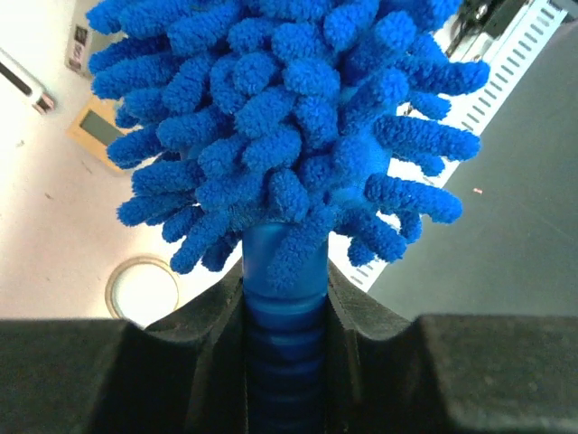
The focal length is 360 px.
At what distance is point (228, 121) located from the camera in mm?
82

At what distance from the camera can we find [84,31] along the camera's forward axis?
0.356 metres

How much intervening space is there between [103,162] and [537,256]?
1.690ft

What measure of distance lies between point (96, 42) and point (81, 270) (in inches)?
9.99

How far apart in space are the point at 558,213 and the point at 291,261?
0.457 meters

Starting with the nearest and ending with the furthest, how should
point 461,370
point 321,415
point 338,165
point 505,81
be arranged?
point 461,370
point 338,165
point 321,415
point 505,81

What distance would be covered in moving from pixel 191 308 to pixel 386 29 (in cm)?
7.5

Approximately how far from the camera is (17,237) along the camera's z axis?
1.350 ft

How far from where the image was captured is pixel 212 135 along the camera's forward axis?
0.082 metres

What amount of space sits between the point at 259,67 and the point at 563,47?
19.13 inches

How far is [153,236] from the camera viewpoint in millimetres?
412

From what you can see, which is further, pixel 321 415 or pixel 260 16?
pixel 321 415

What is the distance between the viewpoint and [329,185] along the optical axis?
8.0 centimetres

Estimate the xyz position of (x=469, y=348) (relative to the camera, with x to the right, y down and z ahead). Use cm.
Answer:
(1.7, 1.3, 3.3)

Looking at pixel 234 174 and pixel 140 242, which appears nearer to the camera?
pixel 234 174

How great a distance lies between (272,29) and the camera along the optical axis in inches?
2.97

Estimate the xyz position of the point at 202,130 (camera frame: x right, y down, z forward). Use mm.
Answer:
(-20, -20, 81)

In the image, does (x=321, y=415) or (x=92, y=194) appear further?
(x=92, y=194)

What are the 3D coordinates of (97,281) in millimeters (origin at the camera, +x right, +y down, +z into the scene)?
(-226, 77, 416)

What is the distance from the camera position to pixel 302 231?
0.278 ft

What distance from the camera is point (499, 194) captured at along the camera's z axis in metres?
0.412

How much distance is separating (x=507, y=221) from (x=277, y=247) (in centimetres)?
41.5

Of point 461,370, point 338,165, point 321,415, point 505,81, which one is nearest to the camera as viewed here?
point 461,370
